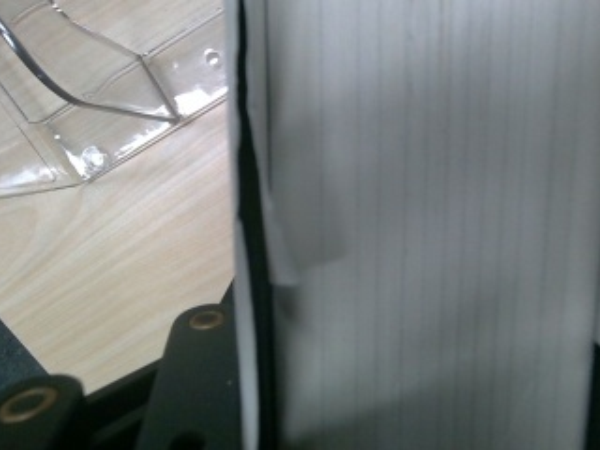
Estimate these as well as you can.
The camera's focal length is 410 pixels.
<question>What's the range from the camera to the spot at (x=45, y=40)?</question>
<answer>261 millimetres</answer>
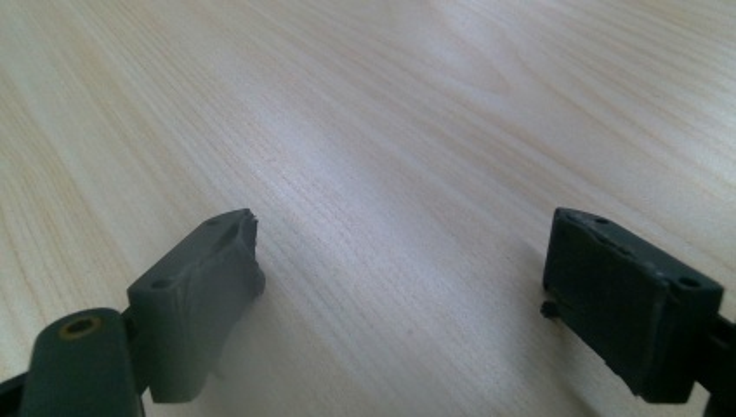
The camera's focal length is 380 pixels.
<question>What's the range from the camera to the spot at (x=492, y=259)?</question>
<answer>108 millimetres</answer>
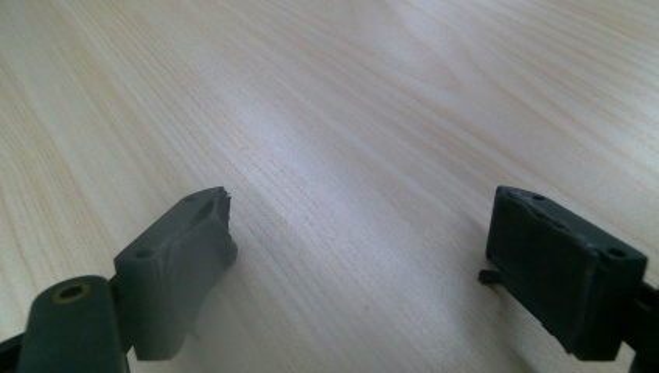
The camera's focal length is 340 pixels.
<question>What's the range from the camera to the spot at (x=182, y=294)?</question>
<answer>68 millimetres</answer>
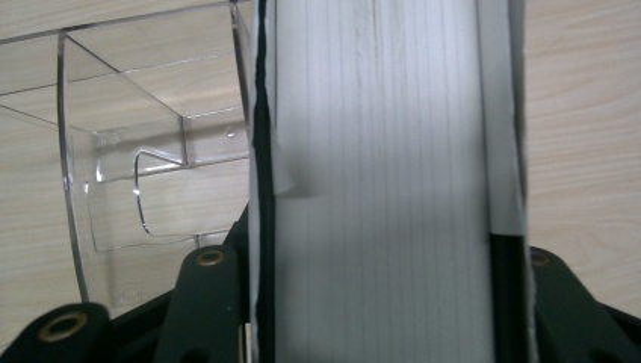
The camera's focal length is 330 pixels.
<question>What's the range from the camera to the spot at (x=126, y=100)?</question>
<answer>260 millimetres</answer>
